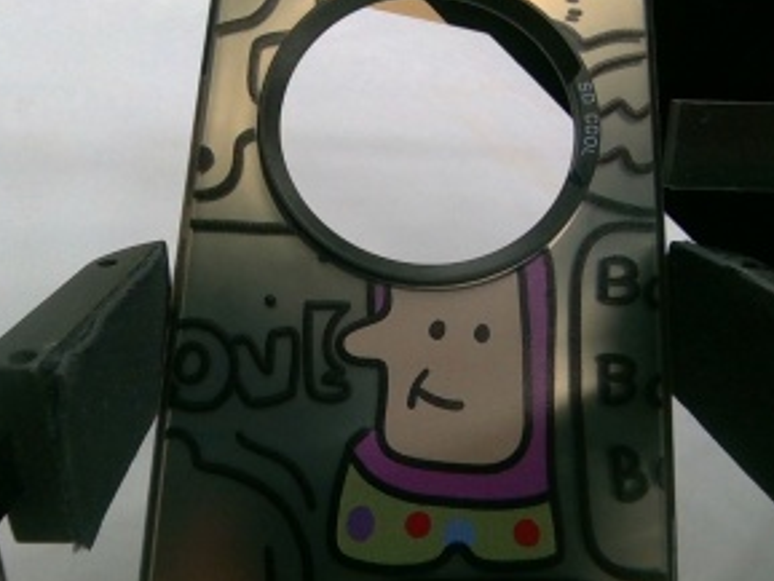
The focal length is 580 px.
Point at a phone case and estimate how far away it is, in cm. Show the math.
Location: (413, 432)
Opposite edges: (178, 265), (657, 265)
Span in the image = 657 - 178 = 479 px
Real span ≈ 7.3 cm
Depth = focal length · real span / span in the image = 580 · 7.3 / 479 = 8.8 cm
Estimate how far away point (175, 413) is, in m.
0.08
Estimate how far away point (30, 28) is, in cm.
23.6
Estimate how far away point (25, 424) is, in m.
0.06
